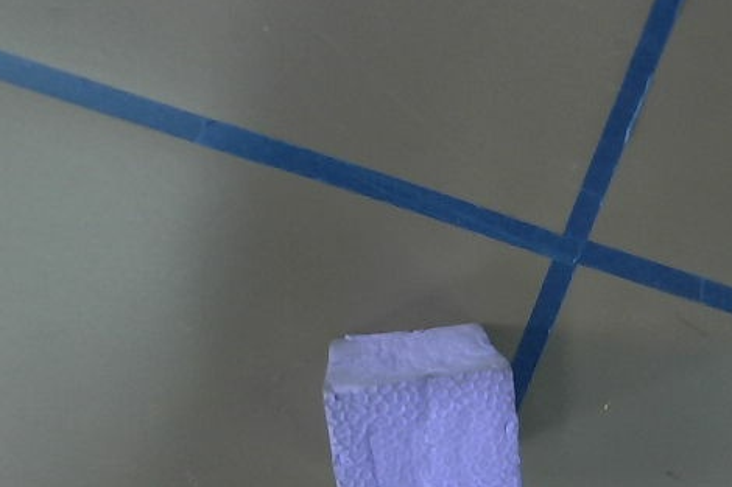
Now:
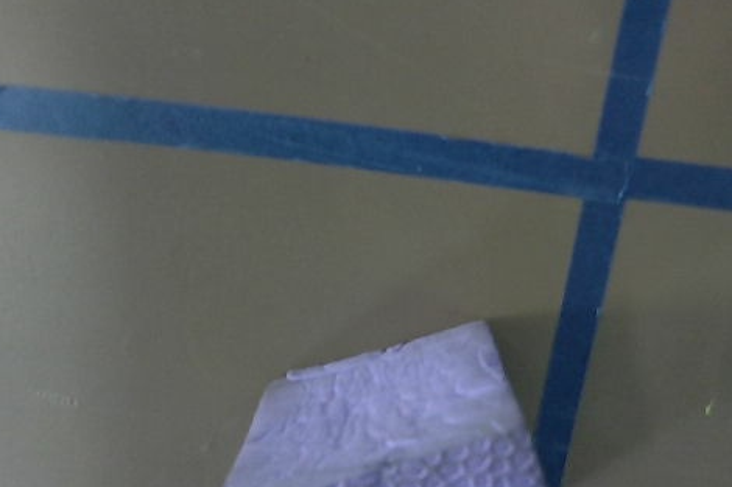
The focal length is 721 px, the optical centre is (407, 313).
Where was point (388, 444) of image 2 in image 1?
[428, 369]
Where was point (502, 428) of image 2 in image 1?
[497, 366]
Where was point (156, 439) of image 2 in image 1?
[245, 366]
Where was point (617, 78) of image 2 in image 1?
[584, 192]
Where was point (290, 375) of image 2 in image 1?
[347, 337]
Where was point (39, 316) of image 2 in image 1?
[191, 268]
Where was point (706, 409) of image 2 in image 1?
[605, 407]
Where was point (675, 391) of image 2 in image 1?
[587, 391]
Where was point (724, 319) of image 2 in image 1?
[624, 350]
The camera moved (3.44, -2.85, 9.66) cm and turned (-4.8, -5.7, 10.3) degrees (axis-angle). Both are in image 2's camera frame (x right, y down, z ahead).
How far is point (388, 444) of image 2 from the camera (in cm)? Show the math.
In image 1: (428, 369)
Lens distortion: small
Corrected for the turn = (428, 369) rotated by (4.8, 5.7, -10.3) degrees = (504, 298)
Parallax in y = 298 - 444 = -146 px
Pixels from centre = 298 - 313 = -15 px
Depth = (focal length * move down - pixels from centre * move ahead) / parallax = (721 * (-2.85) - (-15) * 9.66) / (-146) = (-2054.85 - (-144.9)) / (-146) = -1909.95 / (-146) = 13.1 cm
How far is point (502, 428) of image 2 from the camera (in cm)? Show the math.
In image 1: (497, 366)
Lens distortion: small
Corrected for the turn = (497, 366) rotated by (4.8, 5.7, -10.3) degrees = (573, 282)
Parallax in y = 282 - 428 = -146 px
Pixels from centre = 282 - 313 = -31 px
Depth = (focal length * move down - pixels from centre * move ahead) / parallax = (721 * (-2.85) - (-31) * 9.66) / (-146) = (-2054.85 - (-299.46)) / (-146) = -1755.39 / (-146) = 12.0 cm
